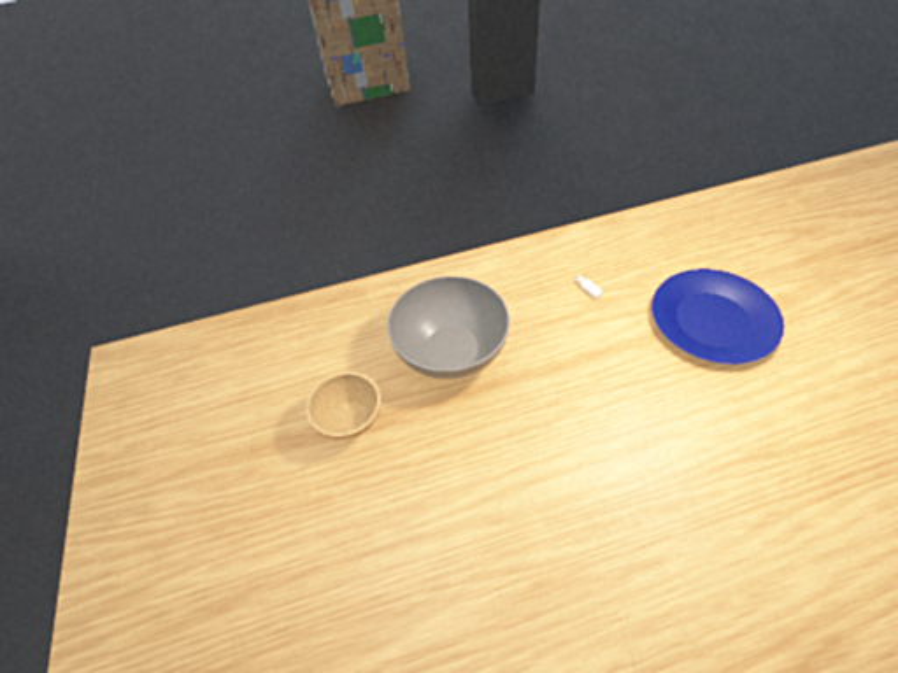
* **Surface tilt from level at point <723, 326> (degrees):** 0
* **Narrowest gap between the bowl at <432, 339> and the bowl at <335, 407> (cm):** 4.9
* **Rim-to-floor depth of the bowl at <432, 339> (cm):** 6.7
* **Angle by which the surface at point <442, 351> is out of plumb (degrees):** 90
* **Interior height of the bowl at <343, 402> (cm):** 4.0
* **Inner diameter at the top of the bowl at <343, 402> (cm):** 9.4
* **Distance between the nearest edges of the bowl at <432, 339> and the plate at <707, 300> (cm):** 23.1
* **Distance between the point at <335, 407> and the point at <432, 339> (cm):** 18.5
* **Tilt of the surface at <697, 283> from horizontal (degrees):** 20
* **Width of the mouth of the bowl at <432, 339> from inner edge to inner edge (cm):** 17.5
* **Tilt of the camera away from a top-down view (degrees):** 38
